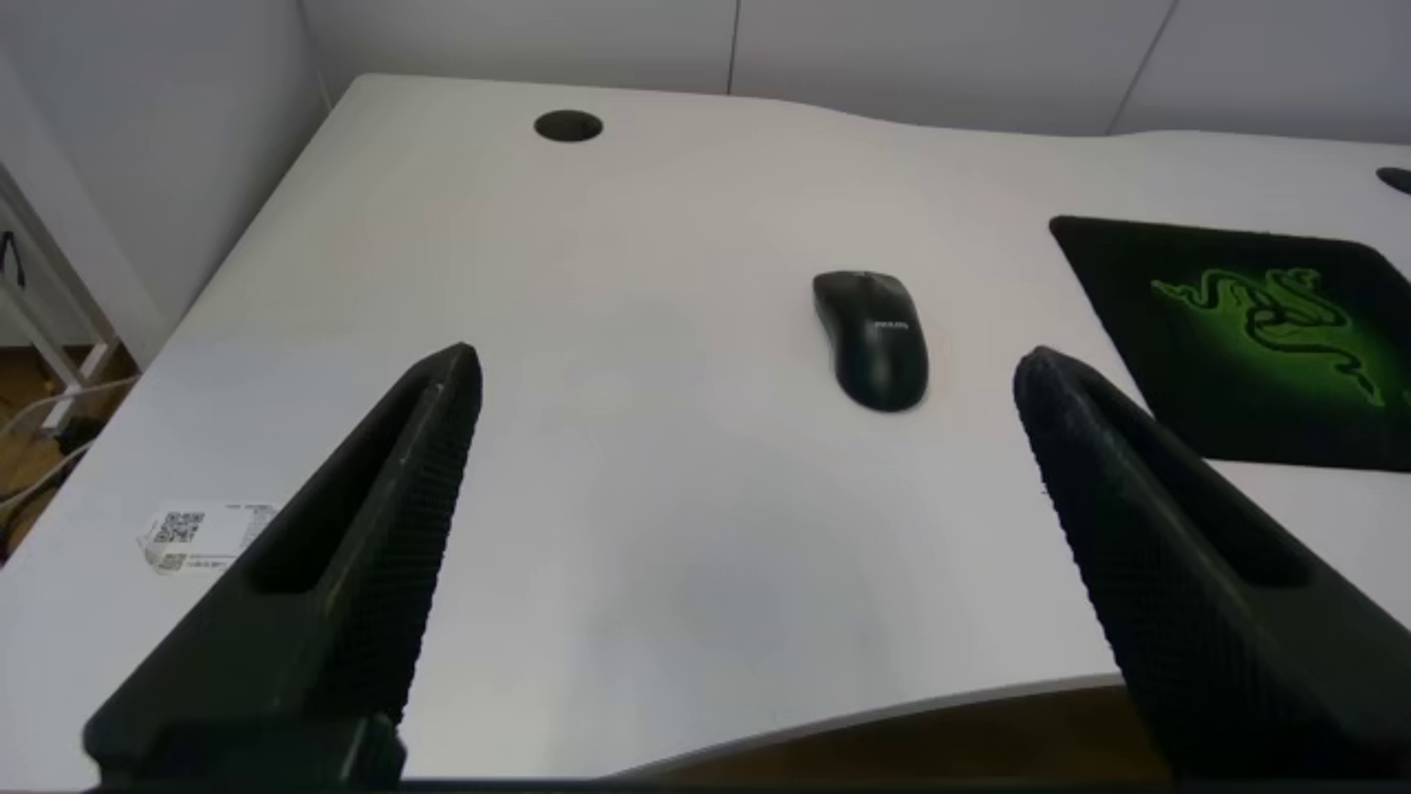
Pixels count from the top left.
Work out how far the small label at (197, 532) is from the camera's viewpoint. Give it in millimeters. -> 322 millimeters
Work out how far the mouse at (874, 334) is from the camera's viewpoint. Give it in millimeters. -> 411 millimeters
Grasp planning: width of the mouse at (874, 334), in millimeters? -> 53 millimeters
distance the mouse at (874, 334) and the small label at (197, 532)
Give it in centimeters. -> 35.6 centimeters
